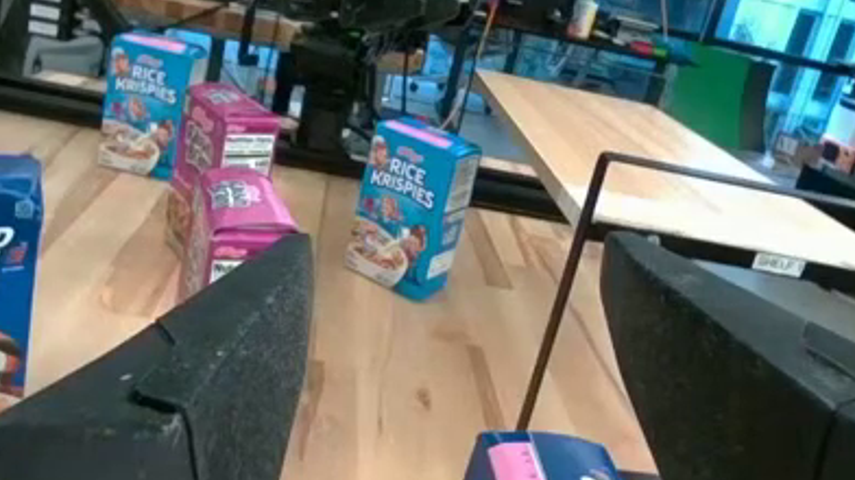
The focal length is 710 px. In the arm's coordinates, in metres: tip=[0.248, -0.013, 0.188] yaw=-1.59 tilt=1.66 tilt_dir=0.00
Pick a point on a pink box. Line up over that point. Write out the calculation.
Pink box: at (245, 206)
Spot straight below the gripper: below the picture
Error right in the picture ≈ -0.069 m
Error up in the picture ≈ 0.221 m
Picture right, in the arm's axes = (cos(yaw), sin(yaw)) = (cos(-1.59), sin(-1.59)) = (-0.019, -1.000)
Picture up, in the arm's axes = (-sin(yaw), cos(yaw)) = (1.000, -0.019)
Move = error right × picture right + error up × picture up = -0.069 × (-0.019, -1.000) + 0.221 × (1.000, -0.019) = (0.222, 0.065) m
Goal = tip + move = (0.248, -0.013) + (0.222, 0.065) = (0.470, 0.052) m
Length of the move = √(0.222² + 0.065²) = 0.231 m
Lined up to begin with (within 0.02 m)? 0.231 ≥ 0.02, so no
